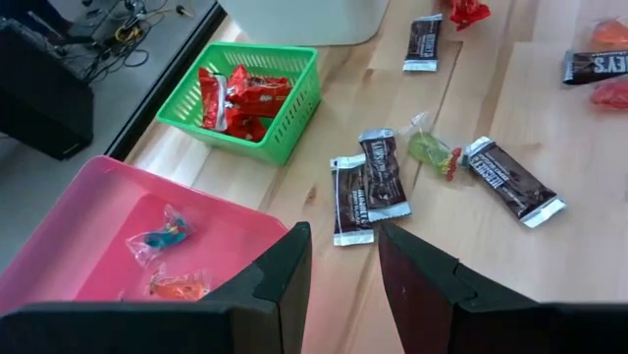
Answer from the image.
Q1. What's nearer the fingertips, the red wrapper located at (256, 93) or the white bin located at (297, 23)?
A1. red wrapper

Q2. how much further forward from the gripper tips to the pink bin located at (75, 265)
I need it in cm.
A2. 17.9

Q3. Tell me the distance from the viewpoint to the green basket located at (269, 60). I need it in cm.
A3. 33.3

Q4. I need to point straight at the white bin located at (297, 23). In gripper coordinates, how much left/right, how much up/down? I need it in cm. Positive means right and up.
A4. (-3.3, +9.9)

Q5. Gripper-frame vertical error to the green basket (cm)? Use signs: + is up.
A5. +5.9

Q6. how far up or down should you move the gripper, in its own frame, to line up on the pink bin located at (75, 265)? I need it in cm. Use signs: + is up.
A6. -13.9

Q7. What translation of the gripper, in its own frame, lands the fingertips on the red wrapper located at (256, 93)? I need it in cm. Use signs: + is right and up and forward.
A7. (-6.7, +2.9, +21.0)

